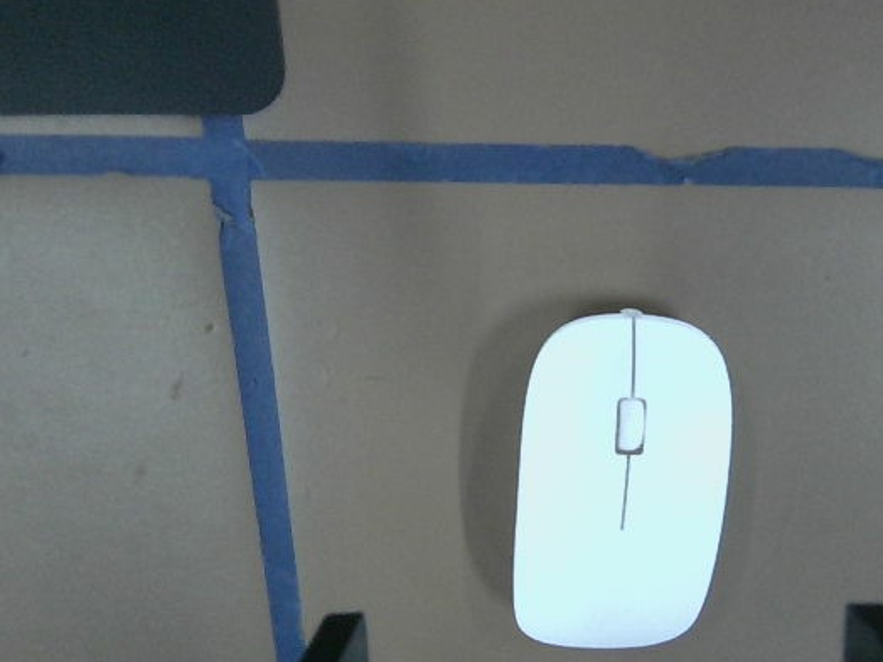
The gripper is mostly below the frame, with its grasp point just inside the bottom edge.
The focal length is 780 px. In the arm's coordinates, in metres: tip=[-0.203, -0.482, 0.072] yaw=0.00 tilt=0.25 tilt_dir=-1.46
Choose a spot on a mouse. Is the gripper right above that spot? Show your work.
Mouse: at (627, 427)
Where the gripper would land: (582, 491)
Gap right in the picture ≈ 0.012 m
Gap up in the picture ≈ 0.019 m
Picture right, in the arm's axes = (cos(yaw), sin(yaw)) = (cos(0.00), sin(0.00)) = (1.000, 0.000)
Picture up, in the arm's axes = (-sin(yaw), cos(yaw)) = (0.000, 1.000)
Move = gap right × picture right + gap up × picture up = 0.012 × (1.000, 0.000) + 0.019 × (0.000, 1.000) = (0.012, 0.019) m
Target = tip + move = (-0.203, -0.482) + (0.012, 0.019) = (-0.191, -0.463) m
Length of the move = √(0.012² + 0.019²) = 0.022 m
Lined up (within 0.02 m)? 0.022 ≥ 0.02, so no
